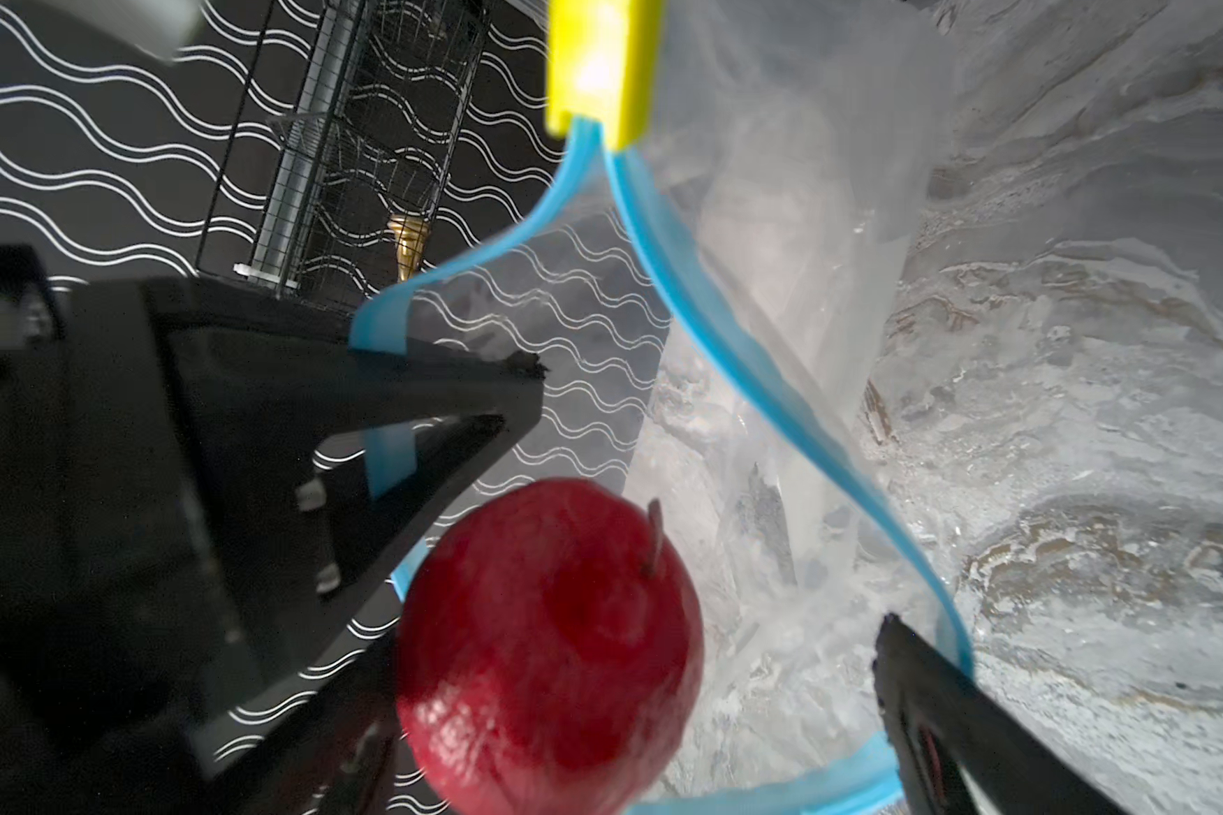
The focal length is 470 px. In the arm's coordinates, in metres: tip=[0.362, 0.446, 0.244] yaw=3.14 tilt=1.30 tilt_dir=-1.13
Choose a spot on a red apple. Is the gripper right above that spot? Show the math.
Red apple: at (552, 652)
Spot straight below the gripper: (641, 651)
Error right in the picture ≈ 0.005 m (as if seen from straight overhead; perspective puts the point's pixel left of the landing spot)
Error up in the picture ≈ -0.001 m
Picture right, in the arm's axes = (cos(yaw), sin(yaw)) = (cos(3.14), sin(3.14)) = (-1.000, 0.002)
Picture up, in the arm's axes = (-sin(yaw), cos(yaw)) = (-0.002, -1.000)
Move = error right × picture right + error up × picture up = 0.005 × (-1.000, 0.002) + (-0.001) × (-0.002, -1.000) = (-0.005, 0.001) m
Target = tip + move = (0.362, 0.446) + (-0.005, 0.001) = (0.357, 0.447) m
Length of the move = √((-0.005)² + 0.001²) = 0.005 m
Lined up (within 0.02 m)? 0.005 < 0.02, so yes
